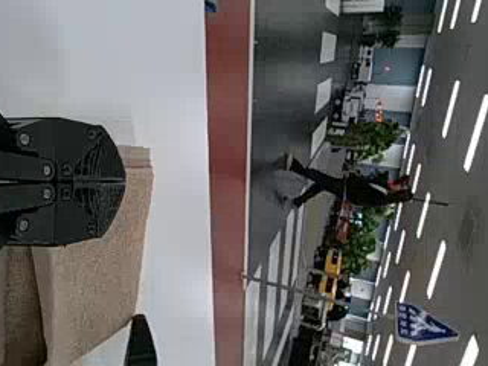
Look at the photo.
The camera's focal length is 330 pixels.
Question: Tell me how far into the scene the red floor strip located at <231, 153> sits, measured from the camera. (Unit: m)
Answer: 2.86 metres

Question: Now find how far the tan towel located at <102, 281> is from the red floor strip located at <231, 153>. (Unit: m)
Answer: 2.58 metres

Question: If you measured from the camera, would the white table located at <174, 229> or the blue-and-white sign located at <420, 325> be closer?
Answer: the white table

